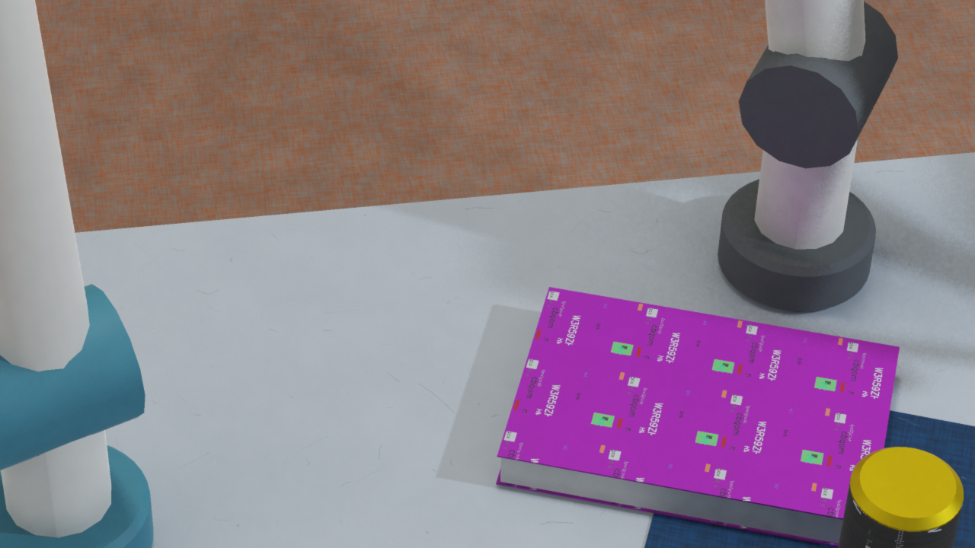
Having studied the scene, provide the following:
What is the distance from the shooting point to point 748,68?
2.75 meters

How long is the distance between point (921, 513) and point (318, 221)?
1.566 ft

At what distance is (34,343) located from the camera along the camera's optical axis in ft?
3.99

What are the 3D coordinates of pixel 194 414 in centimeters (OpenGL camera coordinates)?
(-16.0, -7.7, -141.6)

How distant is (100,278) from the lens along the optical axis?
1.49 metres

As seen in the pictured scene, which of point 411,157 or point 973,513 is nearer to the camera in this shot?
point 973,513

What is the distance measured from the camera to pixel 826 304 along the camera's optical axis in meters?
1.48

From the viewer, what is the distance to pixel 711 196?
1.56 m

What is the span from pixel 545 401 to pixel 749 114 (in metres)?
0.19

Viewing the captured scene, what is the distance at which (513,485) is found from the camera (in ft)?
4.53

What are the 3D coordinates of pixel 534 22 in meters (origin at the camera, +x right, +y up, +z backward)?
(0.051, 0.273, -2.801)

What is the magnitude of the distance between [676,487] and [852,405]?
0.12 m

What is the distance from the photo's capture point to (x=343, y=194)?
2.58m

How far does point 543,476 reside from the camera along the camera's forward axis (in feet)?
4.50

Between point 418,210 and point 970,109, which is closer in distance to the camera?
point 418,210

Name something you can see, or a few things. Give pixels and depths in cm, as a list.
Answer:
- book (695, 415): 139.2 cm

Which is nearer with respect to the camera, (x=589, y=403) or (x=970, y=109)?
(x=589, y=403)

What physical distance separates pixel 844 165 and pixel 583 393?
0.20 meters
